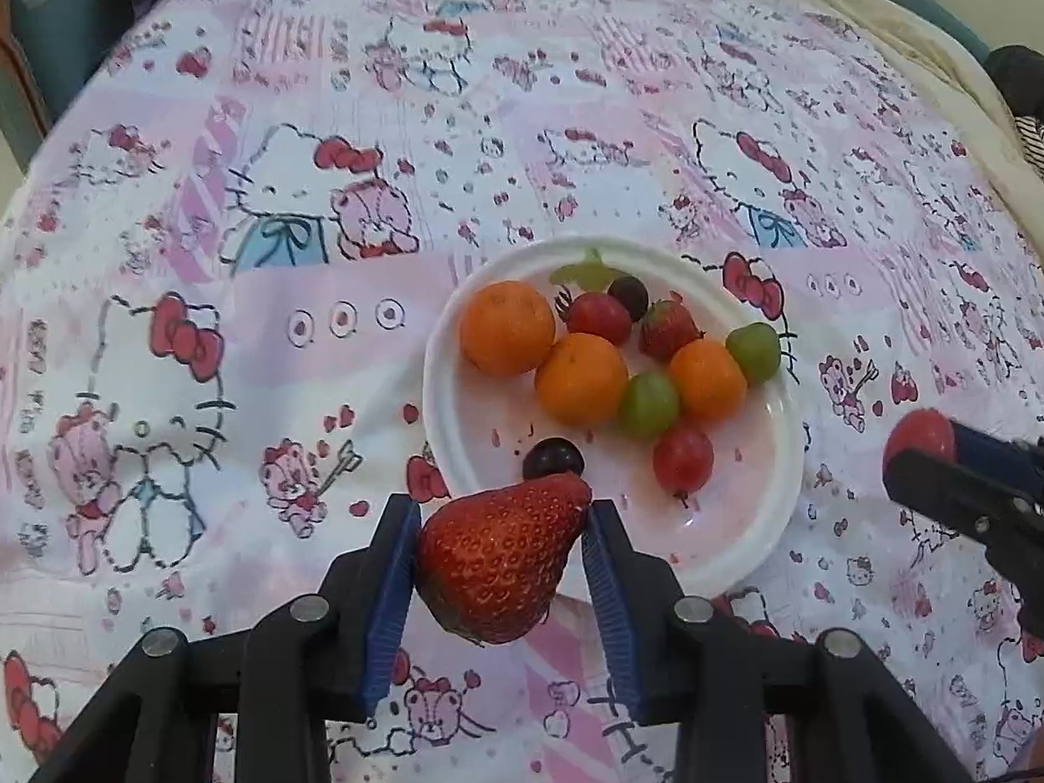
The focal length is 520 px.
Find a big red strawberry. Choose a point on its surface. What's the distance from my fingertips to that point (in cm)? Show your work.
Where the fingertips would meet: at (498, 516), depth ≈ 13.1 cm
Big red strawberry: at (493, 552), depth ≈ 10.1 cm
Forward = object depth - fingertip depth = 10.1 - 13.1 = -3.0 cm
Right of the fingertips ≈ -0.1 cm
Down from the fingertips ≈ 0.0 cm
Distance = √(forward² + right² + down²) = √((-3.0)² + (-0.1)² + 0.0²) = 3.0 cm
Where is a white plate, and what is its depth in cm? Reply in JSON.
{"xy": [484, 423], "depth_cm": 23.8}
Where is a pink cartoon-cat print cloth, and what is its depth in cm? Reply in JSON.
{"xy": [173, 405], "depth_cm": 19.9}
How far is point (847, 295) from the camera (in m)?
0.301
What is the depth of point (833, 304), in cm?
29.6
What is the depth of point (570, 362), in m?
0.228
